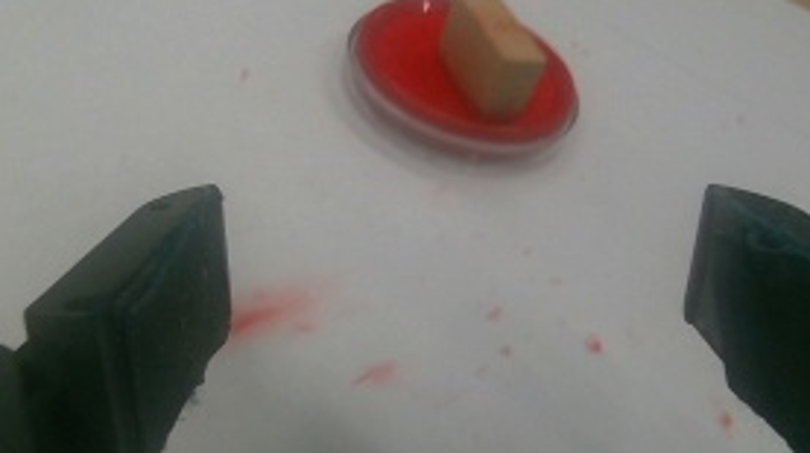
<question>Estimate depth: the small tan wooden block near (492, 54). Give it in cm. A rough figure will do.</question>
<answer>I'd say 18cm.</answer>
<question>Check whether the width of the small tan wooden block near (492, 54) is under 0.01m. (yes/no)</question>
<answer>No</answer>
